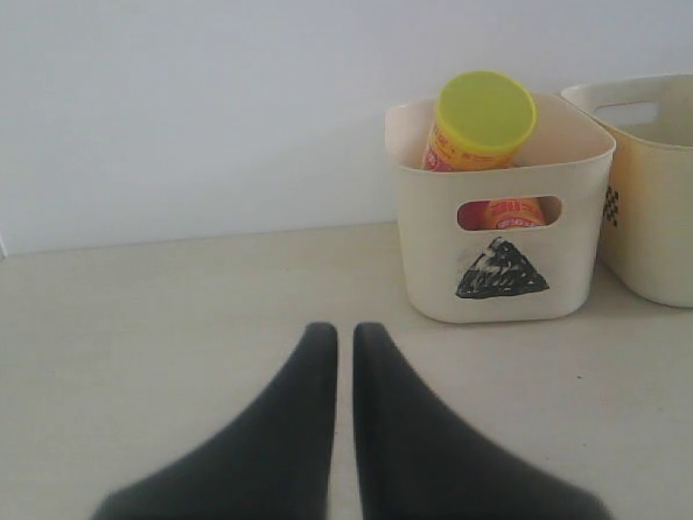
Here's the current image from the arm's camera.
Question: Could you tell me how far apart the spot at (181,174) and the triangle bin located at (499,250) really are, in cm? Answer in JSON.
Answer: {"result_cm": 38.6}

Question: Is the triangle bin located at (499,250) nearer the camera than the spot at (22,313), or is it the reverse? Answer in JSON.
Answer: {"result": "triangle bin located at (499,250)"}

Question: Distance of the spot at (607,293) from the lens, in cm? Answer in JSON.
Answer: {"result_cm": 50.2}

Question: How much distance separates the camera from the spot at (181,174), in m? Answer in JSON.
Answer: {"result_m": 0.656}

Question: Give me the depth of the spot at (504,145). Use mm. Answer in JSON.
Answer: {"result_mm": 396}

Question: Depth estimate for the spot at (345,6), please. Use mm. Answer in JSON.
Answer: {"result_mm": 563}

